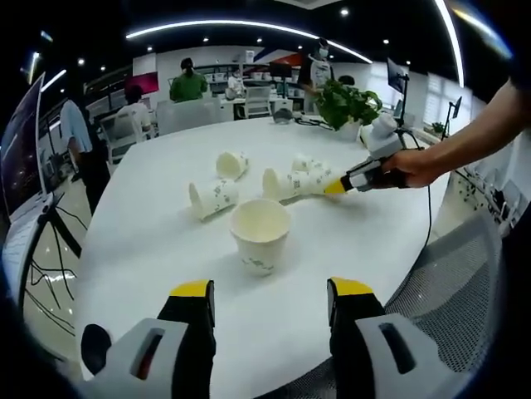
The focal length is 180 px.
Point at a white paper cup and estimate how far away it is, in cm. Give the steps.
Position in the image: (260, 222)
Edges: (231, 229), (285, 242)
Size in pixels = sqrt((285 - 231)^2 + (242 - 229)^2) = 56 px
True size: about 6.2 cm
Depth = focal length * true size / size in pixels = 180 * 6.2 / 56 = 19.9 cm
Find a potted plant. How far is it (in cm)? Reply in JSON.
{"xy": [347, 108], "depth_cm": 66.6}
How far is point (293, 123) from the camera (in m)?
1.056
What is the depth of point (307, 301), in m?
0.205
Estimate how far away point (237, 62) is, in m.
3.909
